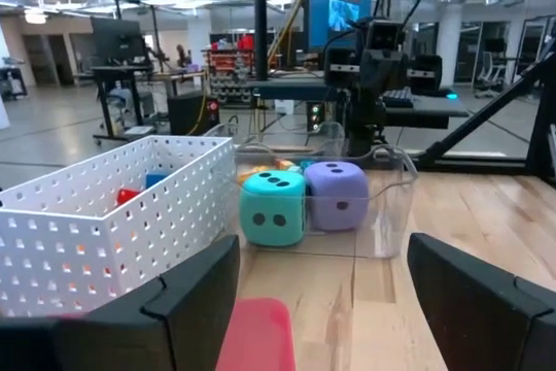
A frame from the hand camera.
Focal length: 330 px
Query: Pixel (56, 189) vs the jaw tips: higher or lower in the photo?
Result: Pixel (56, 189) is higher in the photo.
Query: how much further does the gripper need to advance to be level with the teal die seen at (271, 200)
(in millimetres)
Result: Approx. 288 mm.
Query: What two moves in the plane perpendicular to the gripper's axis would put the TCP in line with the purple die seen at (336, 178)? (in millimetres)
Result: Move the gripper 43 mm right and 87 mm down.
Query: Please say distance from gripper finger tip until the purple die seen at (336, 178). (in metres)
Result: The gap is 0.350 m.
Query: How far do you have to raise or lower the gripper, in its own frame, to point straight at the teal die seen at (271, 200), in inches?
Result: The gripper's vertical error to the teal die seen at (271, 200), expressed in its own frame, is 3.9 in down.
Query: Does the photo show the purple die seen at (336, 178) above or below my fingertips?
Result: The purple die seen at (336, 178) appears above the fingertips in the photo.
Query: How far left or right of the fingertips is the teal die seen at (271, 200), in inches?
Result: Close to 1.7 in left.
